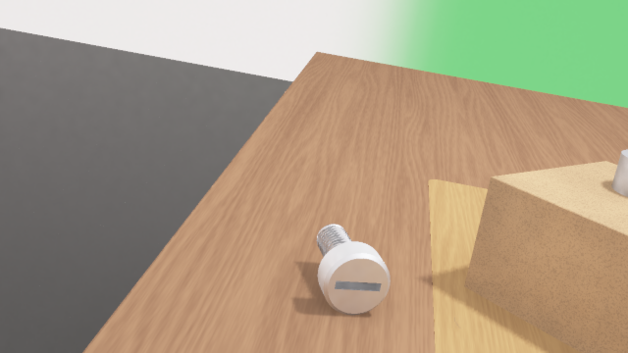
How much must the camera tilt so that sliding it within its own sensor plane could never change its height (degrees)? 72°
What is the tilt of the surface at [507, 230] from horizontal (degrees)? 90°
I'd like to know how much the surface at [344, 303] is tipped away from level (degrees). 90°
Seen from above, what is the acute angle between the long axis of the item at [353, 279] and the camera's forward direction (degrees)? 15°
